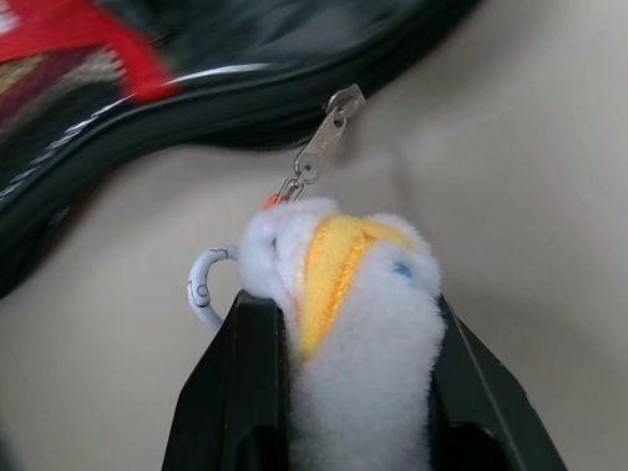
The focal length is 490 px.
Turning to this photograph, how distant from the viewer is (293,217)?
0.08m

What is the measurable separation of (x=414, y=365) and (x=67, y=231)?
0.491ft

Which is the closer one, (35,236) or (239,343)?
(239,343)

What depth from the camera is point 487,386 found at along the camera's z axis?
62 mm

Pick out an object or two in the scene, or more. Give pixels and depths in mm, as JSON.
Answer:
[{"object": "small plush charm", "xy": [358, 359], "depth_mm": 63}]

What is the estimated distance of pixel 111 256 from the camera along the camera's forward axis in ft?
0.55

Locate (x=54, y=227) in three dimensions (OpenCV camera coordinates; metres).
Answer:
(-0.095, -0.003, 0.173)

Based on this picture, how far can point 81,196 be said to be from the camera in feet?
0.56

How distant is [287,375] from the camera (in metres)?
0.07

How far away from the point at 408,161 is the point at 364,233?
3.10 inches

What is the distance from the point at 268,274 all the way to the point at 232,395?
2.2cm

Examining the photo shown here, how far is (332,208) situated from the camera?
81 mm

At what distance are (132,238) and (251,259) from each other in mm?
100

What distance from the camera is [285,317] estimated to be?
7.1cm

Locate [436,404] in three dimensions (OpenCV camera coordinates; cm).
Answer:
(1.5, 2.1, 6.2)

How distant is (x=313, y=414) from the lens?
0.06m

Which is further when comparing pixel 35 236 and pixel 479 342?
pixel 35 236
